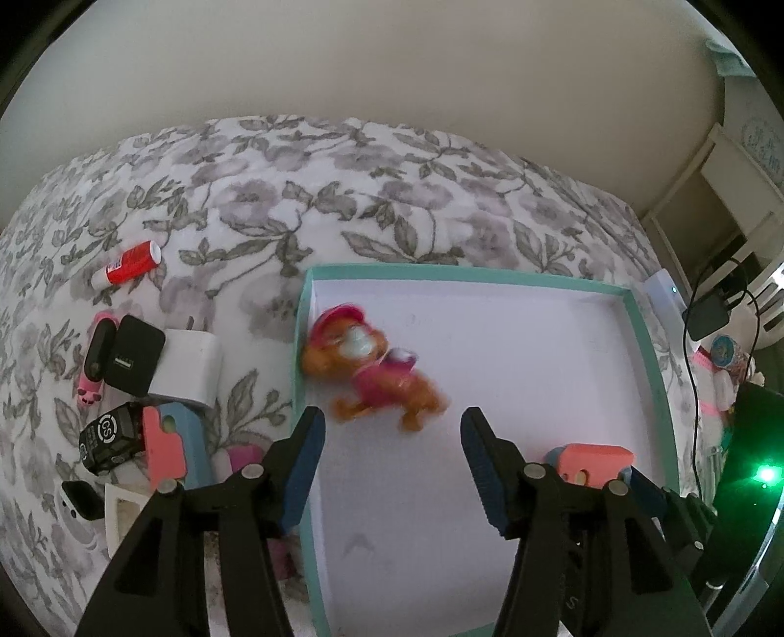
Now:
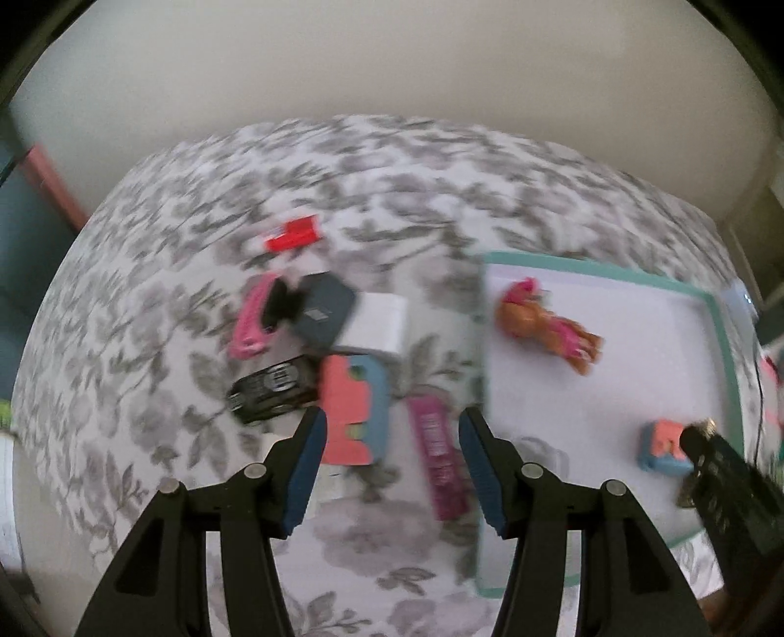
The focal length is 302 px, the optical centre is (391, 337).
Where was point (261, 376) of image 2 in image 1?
[95, 426]
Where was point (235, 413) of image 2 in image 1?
[84, 463]
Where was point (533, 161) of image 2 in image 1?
[409, 153]
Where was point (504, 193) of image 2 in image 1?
[362, 191]
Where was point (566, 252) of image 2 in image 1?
[430, 254]
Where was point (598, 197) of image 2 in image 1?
[485, 187]
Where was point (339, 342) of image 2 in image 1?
[151, 389]
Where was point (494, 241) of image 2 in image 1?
[337, 249]
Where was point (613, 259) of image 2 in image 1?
[498, 257]
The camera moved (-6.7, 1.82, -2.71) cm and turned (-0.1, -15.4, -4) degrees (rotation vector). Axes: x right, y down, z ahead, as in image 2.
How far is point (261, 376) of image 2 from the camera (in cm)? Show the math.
Same point in image 1: (95, 426)
Lens distortion: too large to triangulate
Depth ≈ 18.0 cm
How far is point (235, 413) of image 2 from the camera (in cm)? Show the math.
Same point in image 1: (84, 463)
Lens distortion: too large to triangulate
Depth ≈ 18.3 cm
